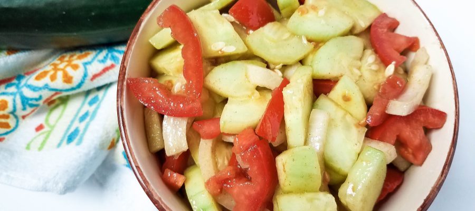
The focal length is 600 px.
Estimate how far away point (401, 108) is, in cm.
27.2
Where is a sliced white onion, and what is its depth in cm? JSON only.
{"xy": [411, 92], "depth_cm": 28.1}
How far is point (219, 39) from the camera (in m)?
0.28
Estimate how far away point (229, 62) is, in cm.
27.8
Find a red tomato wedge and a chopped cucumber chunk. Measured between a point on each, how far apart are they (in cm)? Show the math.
Red tomato wedge: pixel (190, 72), depth: about 26.9 cm
Chopped cucumber chunk: pixel (340, 138), depth: about 26.8 cm
Offset in the image plane: about 7.3 cm
Depth offset = 26.9 - 26.8 = 0.1 cm
Total distance = sqrt(offset in the image plane^2 + depth offset^2) = sqrt(7.3^2 + 0.1^2) = 7.3 cm
